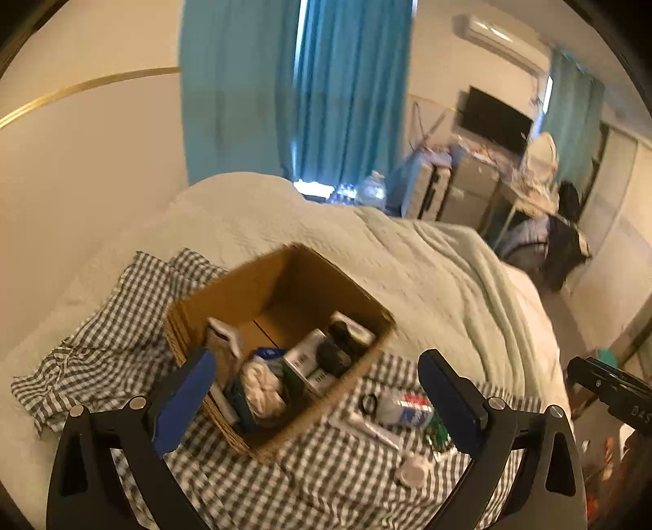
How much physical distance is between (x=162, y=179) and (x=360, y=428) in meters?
0.87

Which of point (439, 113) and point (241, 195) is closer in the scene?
point (241, 195)

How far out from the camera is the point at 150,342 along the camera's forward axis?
15.34 inches

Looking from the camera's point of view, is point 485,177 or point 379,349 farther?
point 485,177

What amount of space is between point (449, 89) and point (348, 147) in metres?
1.01

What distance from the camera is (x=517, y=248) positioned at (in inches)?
54.24

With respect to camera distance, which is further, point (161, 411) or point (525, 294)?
point (525, 294)

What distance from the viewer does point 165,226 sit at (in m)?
0.59

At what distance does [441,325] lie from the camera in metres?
0.51

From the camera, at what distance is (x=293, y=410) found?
344 millimetres

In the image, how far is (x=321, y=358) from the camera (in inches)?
13.09

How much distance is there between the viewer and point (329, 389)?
311 millimetres

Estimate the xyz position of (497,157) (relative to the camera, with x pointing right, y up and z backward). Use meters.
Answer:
(1.514, 1.022, -1.550)

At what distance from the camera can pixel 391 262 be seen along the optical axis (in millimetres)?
644

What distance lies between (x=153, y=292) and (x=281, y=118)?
1368mm

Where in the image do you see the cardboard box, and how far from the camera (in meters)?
(285,285), 0.469 meters

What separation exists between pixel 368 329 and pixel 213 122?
3.420 ft

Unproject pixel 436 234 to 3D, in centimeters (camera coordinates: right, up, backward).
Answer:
(38.4, 14.2, -75.4)
